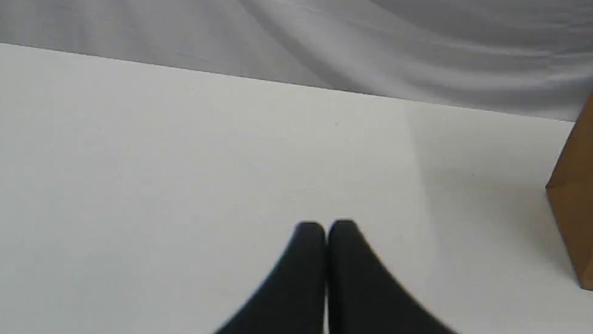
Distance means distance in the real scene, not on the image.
Going straight from point (361, 58) to point (334, 250) covers fifty-nine centimetres.
The direct distance between point (272, 146) and point (472, 25) works out to thirty-five centimetres.
Comparing how far point (361, 58) and point (334, 250) are from the camera, the farther is point (361, 58).
